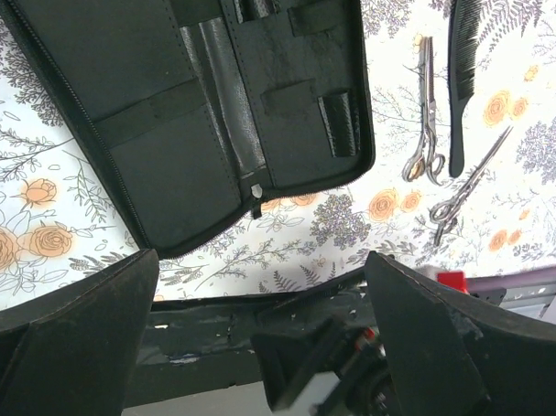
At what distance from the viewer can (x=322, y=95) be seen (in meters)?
0.277

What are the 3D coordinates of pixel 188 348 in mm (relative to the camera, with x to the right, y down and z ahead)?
(-93, 146, 364)

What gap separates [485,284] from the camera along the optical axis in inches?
22.74

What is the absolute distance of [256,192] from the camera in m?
0.303

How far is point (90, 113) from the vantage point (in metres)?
0.219

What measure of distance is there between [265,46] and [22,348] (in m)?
0.237

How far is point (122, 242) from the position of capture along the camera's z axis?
0.282 metres

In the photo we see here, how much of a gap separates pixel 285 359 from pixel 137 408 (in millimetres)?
183

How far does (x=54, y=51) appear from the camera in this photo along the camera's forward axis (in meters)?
0.199

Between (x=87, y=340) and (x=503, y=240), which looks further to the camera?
(x=503, y=240)

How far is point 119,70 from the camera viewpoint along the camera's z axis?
221 millimetres

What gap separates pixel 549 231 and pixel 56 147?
704mm

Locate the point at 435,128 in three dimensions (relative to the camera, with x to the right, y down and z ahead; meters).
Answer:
(0.163, -0.082, 0.378)

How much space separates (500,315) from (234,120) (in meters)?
0.227

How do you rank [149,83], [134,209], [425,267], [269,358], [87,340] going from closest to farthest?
[87,340], [149,83], [134,209], [269,358], [425,267]

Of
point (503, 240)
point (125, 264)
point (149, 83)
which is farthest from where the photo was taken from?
point (503, 240)

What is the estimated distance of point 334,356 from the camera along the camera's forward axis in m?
0.266

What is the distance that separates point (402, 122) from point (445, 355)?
1.019 ft

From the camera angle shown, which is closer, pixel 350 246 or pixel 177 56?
pixel 177 56

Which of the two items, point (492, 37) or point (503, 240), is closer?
point (492, 37)

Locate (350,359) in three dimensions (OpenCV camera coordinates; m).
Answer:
(0.056, 0.117, 0.275)

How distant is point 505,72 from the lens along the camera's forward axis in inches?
15.57

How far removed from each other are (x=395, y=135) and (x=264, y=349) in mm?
243
